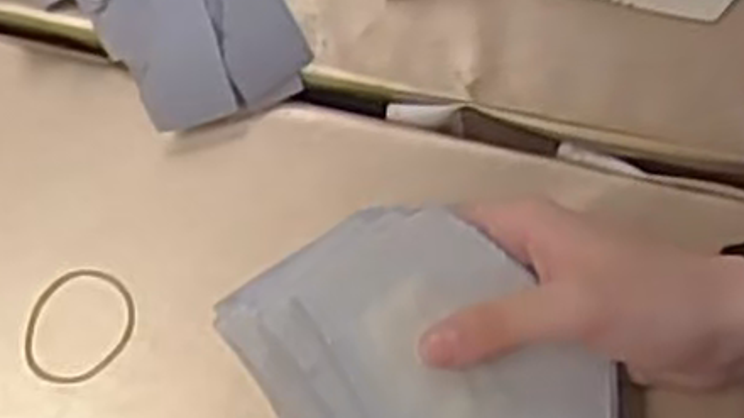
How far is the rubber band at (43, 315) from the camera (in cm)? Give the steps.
Endpoints: (79, 267), (78, 385)
Actual size ~ 4.8 cm
Size in the image = sqrt((79 - 78)**2 + (385 - 267)**2) = 118 px
Focal length ~ 1230 px
Distance = focal length * actual size / size in the image = 1230 * 4.8 / 118 = 50.0 cm
